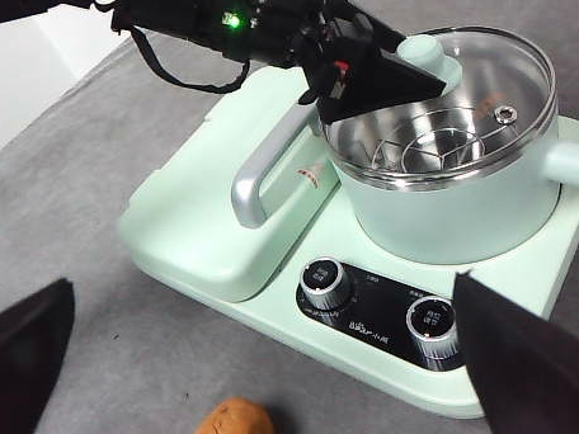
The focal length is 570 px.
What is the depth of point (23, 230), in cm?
73.4
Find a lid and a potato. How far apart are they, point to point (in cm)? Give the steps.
Lid: at (519, 99), depth: about 37.8 cm
Potato: at (236, 433), depth: about 38.1 cm
Offset in the image plane: about 28.9 cm
Depth offset = 38.1 - 37.8 = 0.3 cm
Total distance = sqrt(offset in the image plane^2 + depth offset^2) = sqrt(28.9^2 + 0.3^2) = 28.9 cm
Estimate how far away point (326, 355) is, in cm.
39.5
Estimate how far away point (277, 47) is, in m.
0.349
